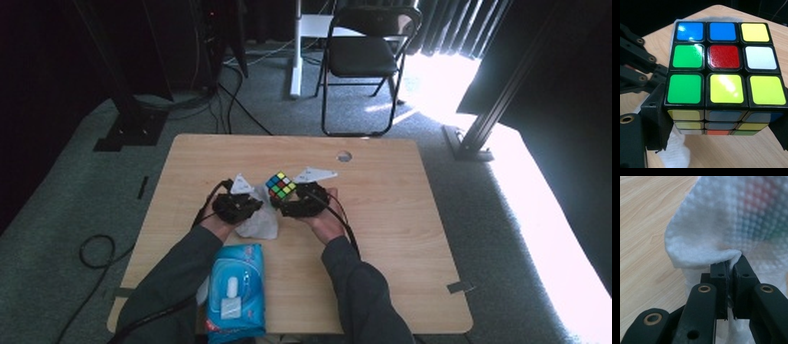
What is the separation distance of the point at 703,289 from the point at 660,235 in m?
0.17

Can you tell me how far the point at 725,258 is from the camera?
0.307ft

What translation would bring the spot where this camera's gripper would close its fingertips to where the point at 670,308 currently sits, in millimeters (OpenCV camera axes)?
(-53, 47, 61)

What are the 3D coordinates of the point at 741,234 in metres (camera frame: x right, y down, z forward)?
(0.023, -0.016, 0.093)

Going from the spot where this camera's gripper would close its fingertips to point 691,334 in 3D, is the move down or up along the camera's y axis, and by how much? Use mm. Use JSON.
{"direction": "down", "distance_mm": 17}

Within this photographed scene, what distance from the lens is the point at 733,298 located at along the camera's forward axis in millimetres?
86

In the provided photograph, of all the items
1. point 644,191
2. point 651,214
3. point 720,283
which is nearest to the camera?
point 720,283

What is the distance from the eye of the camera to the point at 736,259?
0.10 metres

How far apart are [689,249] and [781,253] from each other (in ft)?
0.20

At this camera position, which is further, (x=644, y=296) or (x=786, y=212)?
(x=644, y=296)

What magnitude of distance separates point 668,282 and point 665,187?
0.19 m

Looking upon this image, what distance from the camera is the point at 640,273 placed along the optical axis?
7.89 inches

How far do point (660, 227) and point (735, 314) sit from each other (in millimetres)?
192

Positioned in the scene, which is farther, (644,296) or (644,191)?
(644,191)

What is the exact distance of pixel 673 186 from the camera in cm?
28.4

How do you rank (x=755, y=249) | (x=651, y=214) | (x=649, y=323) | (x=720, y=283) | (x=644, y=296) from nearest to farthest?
(x=649, y=323) → (x=720, y=283) → (x=755, y=249) → (x=644, y=296) → (x=651, y=214)

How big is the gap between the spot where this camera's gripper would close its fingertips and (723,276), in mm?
33

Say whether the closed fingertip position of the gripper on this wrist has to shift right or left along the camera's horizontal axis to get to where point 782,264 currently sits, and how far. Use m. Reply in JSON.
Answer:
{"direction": "right", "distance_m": 0.039}

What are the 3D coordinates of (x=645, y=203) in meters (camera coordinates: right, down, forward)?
(-0.100, -0.097, 0.267)

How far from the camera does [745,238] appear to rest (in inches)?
3.73

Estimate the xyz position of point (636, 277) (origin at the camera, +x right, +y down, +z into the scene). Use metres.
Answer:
(-0.086, 0.022, 0.198)

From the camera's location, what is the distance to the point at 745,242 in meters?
0.10

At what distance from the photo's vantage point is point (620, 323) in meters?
0.17

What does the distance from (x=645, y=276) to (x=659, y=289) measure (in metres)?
0.03

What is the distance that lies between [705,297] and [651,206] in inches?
9.44

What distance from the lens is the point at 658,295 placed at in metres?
0.18
